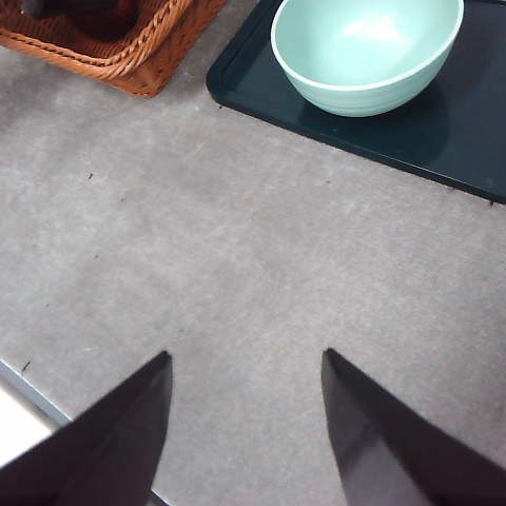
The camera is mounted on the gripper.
If only the right half of the picture were kept, would the part of the pale green bowl at pixel (358,57) be cropped out? Answer: no
If this photo were rotated 90 degrees counterclockwise, would the pale green bowl at pixel (358,57) end up nearer the top or bottom? Answer: top
To move the dark tray at pixel (487,132) away from the middle of the image, do I slide it left or right? Answer: right
